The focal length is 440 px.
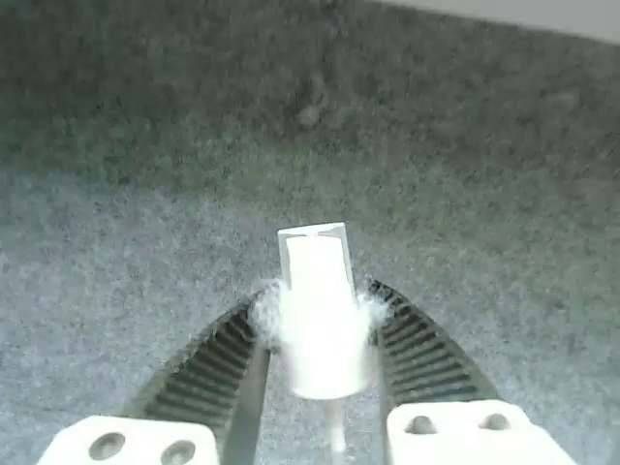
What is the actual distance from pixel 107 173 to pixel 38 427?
15.0 centimetres

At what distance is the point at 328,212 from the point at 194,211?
0.275 feet

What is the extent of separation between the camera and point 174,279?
262 mm

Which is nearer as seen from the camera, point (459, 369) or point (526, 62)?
point (459, 369)

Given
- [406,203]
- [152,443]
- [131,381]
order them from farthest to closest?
1. [406,203]
2. [131,381]
3. [152,443]

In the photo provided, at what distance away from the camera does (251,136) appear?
0.923 feet

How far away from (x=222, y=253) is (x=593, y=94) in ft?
0.89

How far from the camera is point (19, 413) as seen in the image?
0.798 ft

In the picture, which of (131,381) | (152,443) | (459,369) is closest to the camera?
(152,443)

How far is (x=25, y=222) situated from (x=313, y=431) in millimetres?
211

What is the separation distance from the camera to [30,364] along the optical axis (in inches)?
9.78

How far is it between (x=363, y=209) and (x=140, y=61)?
0.570 feet

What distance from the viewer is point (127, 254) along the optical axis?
263 mm

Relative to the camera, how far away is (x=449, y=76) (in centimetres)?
29.7

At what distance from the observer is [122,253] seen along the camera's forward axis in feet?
0.86

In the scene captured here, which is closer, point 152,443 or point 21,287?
point 152,443

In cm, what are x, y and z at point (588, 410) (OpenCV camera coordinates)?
(16.7, 10.7, 26.2)

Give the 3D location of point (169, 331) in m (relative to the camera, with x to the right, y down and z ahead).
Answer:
(-0.082, 0.059, 0.256)

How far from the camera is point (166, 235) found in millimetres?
267

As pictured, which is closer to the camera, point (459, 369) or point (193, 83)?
point (459, 369)

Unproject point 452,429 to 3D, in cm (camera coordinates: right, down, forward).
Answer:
(2.5, 3.4, 7.5)

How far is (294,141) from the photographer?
282 millimetres

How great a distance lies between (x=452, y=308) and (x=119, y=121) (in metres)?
0.24
